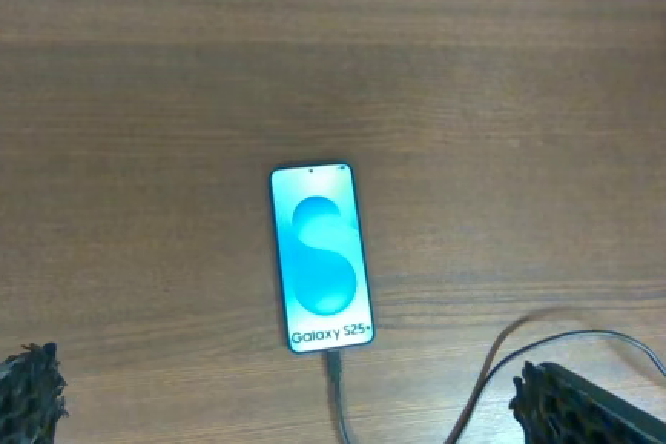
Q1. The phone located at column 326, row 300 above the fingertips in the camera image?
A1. yes

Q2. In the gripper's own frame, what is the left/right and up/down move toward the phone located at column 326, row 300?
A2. right by 0.024 meters; down by 0.186 meters

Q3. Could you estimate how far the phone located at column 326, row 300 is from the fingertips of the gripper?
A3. 0.335 meters

